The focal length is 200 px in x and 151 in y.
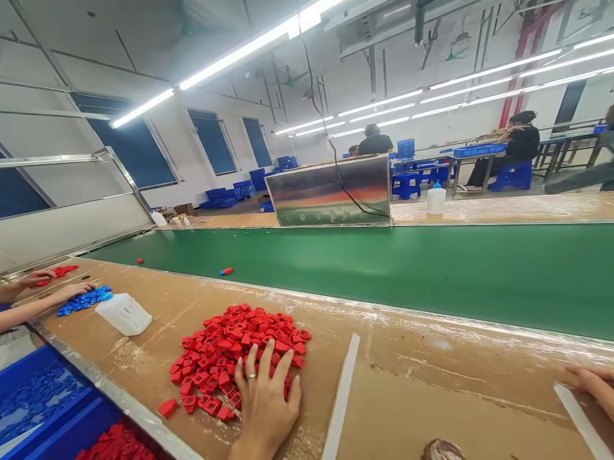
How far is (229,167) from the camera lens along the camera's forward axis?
24.789ft

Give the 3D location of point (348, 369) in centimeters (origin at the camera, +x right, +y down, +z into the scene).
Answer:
(7.3, 33.4, 37.9)

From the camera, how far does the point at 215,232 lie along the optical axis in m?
1.47

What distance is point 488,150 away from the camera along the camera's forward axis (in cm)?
342.3

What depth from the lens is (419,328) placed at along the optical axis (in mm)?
466

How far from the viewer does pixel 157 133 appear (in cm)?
523.9

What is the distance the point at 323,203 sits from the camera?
3.580 ft

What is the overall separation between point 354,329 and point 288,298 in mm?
204

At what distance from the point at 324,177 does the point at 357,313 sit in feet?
2.56

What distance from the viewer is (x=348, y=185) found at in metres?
1.00

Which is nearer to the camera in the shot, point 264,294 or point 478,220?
point 264,294

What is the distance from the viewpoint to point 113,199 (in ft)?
9.50

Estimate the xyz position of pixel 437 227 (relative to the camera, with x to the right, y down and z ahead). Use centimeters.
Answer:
(73.9, -1.4, 132.9)

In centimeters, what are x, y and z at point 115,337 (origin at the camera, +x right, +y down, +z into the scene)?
(-59.1, 44.3, 53.0)

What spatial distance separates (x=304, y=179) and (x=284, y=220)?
1.097 ft

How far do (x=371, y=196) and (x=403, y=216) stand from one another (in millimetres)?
270

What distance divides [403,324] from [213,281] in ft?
2.04

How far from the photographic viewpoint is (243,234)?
1293 mm

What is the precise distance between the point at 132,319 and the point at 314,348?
0.51 meters
